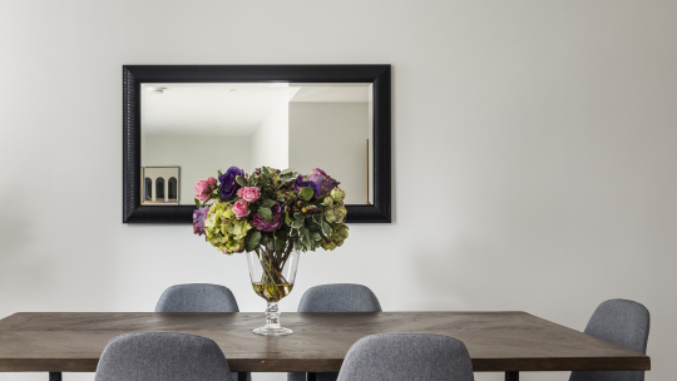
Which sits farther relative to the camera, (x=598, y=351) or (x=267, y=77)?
(x=267, y=77)

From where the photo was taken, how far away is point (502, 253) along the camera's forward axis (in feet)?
13.4

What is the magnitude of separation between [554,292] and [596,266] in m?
0.25

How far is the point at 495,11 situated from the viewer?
4.09 metres

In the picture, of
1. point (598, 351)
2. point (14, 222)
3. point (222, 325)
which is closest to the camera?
point (598, 351)

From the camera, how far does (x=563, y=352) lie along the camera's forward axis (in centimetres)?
226

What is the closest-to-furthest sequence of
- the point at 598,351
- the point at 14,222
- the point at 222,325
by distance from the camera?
the point at 598,351 → the point at 222,325 → the point at 14,222

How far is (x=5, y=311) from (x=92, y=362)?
6.54ft

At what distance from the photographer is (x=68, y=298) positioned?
149 inches

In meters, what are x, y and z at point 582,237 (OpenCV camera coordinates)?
(1.25, 0.25, 4.14)

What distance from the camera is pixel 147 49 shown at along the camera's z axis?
3.85m

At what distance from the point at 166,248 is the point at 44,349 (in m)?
1.71

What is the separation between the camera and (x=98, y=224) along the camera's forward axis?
382cm

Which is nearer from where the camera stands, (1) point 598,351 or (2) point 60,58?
(1) point 598,351

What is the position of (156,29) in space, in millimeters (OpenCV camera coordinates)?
(-950, -833, 3863)

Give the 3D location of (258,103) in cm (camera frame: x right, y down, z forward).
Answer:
(-42, -45, 393)

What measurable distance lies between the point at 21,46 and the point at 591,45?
2951 mm

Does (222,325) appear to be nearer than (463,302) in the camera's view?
Yes

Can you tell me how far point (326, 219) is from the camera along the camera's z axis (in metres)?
2.60

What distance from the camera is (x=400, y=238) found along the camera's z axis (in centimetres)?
402

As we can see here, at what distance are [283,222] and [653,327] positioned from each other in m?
2.51

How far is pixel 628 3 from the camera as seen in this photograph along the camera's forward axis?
417cm

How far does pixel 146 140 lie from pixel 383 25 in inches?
53.8
